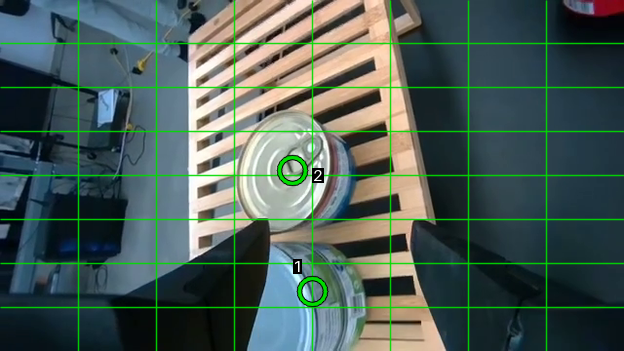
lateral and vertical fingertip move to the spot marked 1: Left by 1.2 cm, down by 5.9 cm.
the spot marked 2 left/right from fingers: Left by 2.6 cm.
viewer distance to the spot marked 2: 21.9 cm.
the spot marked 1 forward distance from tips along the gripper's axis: 4.1 cm.
